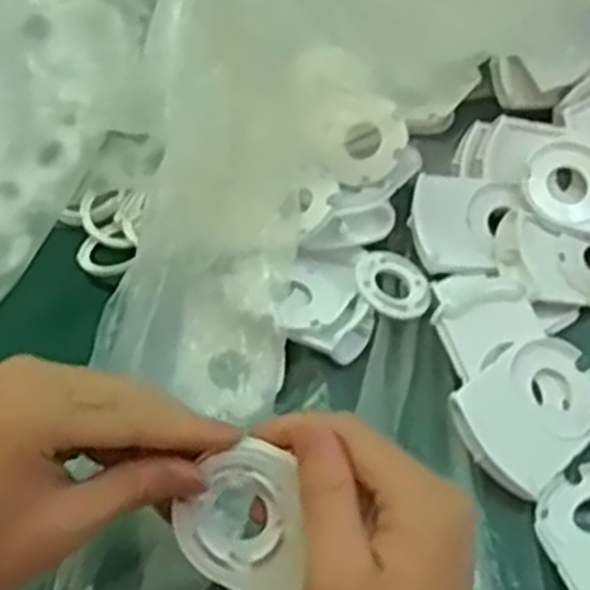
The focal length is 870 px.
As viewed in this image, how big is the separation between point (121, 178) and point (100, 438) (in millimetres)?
258

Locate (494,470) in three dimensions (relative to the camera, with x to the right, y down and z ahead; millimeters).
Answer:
(93, 80, 434)

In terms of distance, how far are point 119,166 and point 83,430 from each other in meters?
0.264

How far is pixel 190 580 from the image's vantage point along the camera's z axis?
0.413m

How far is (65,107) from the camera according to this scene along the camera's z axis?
0.570 metres

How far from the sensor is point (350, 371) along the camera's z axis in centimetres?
47.5

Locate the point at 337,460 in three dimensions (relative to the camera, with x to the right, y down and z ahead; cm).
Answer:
(1.5, 5.9, 33.2)

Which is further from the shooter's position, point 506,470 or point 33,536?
point 506,470

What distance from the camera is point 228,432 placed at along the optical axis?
0.352 meters

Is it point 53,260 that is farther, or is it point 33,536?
point 53,260

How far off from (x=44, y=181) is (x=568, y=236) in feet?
1.048

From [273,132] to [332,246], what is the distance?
2.94 inches

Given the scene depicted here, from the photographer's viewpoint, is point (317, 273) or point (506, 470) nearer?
point (506, 470)

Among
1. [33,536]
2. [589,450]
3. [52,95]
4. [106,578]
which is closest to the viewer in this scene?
[33,536]

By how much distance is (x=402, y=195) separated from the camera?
20.97 inches

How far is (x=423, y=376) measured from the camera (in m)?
0.468

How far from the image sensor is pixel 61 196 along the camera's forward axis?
539 millimetres

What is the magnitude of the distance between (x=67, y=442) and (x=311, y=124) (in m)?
0.282

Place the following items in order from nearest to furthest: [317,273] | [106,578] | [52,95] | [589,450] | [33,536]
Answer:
[33,536]
[106,578]
[589,450]
[317,273]
[52,95]

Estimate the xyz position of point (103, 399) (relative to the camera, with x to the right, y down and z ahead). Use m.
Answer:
(-0.071, 0.037, 0.327)

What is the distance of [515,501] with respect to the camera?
1.435ft

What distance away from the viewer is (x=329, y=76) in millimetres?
538

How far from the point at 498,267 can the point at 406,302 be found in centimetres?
5.9
